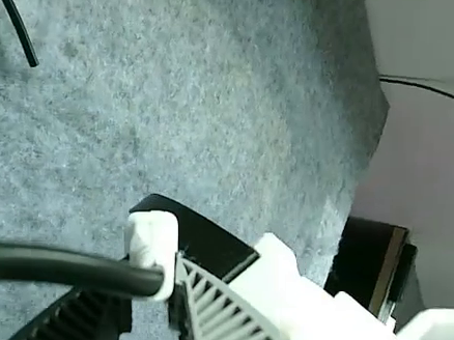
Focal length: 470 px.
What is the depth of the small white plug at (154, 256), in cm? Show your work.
True size: about 1.1 cm
Edges: (129, 256), (174, 256)
Size in the image = 174 - 129 = 45 px
Depth = focal length * true size / size in the image = 470 * 1.1 / 45 = 11.5 cm
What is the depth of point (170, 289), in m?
0.12
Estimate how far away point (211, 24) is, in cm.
30.3
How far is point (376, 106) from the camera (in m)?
0.68
